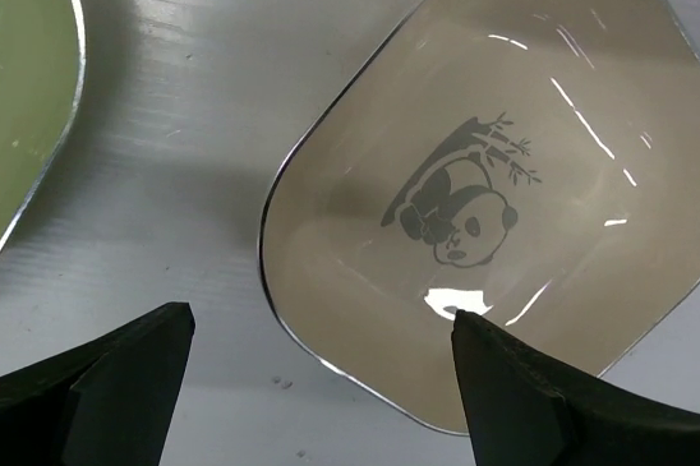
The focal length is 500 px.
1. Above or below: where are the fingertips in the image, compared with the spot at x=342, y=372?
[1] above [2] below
1
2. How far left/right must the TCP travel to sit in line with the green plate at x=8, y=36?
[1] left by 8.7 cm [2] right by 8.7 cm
1
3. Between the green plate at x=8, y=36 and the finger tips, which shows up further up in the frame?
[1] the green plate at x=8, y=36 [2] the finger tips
1
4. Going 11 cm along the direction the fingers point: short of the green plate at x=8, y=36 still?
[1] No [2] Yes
1
